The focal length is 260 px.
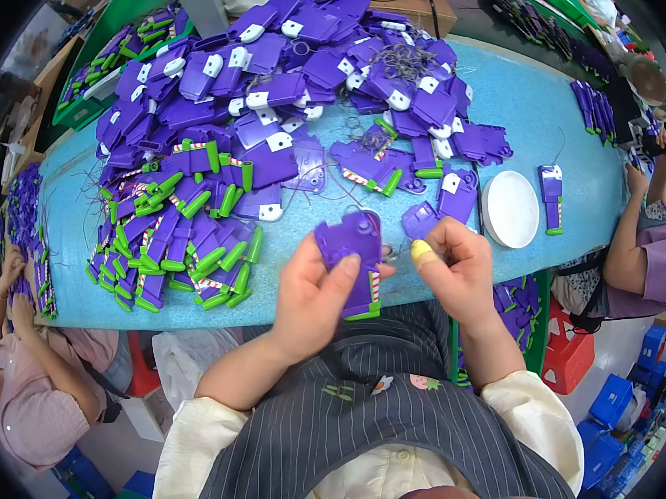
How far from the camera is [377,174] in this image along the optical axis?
0.290 m

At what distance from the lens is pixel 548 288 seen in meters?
0.555

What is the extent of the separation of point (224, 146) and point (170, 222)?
0.353ft

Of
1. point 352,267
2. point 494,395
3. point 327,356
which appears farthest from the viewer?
point 327,356

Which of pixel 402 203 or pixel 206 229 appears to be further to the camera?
pixel 402 203

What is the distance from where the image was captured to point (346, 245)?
0.215m

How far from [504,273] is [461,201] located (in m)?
0.133

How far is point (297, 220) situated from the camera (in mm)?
306

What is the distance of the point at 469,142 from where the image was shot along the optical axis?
28.4 cm

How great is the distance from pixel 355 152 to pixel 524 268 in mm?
312

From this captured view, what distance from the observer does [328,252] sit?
0.214 m

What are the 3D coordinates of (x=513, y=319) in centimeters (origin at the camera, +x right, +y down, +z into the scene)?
(51.1, 19.9, 57.1)

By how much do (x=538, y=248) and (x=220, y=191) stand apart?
472 millimetres

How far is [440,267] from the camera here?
20.0 cm

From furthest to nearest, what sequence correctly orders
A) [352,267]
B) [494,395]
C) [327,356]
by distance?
[327,356], [494,395], [352,267]

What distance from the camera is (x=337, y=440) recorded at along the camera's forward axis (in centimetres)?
16.7

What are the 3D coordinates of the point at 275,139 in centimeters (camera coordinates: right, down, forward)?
(-6.5, -12.3, 26.4)

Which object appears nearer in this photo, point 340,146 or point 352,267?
point 352,267

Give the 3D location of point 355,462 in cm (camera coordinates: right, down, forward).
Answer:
(1.9, 19.5, 17.1)

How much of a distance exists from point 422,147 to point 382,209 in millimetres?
100

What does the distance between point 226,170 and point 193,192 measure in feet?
0.150

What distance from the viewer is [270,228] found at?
306mm

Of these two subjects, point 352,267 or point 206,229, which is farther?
point 206,229
